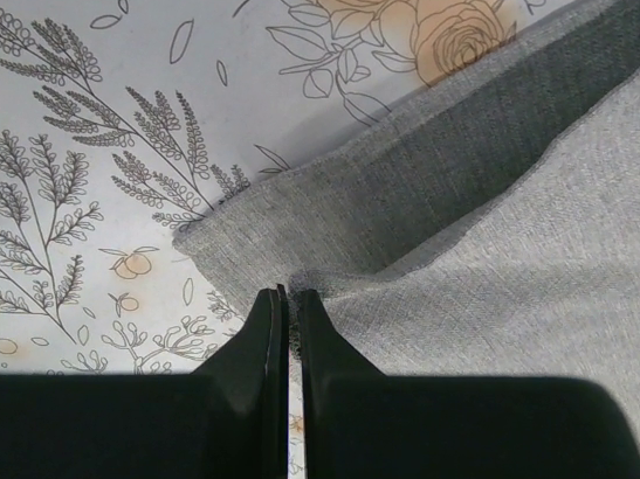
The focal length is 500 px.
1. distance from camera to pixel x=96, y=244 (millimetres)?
168 mm
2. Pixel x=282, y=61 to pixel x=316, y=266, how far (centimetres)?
7.5 cm
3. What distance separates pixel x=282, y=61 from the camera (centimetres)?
13.9 cm
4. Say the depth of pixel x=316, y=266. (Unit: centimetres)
18.3 cm
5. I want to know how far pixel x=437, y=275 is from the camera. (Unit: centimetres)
17.4 cm
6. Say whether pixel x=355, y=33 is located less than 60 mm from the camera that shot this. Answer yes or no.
no
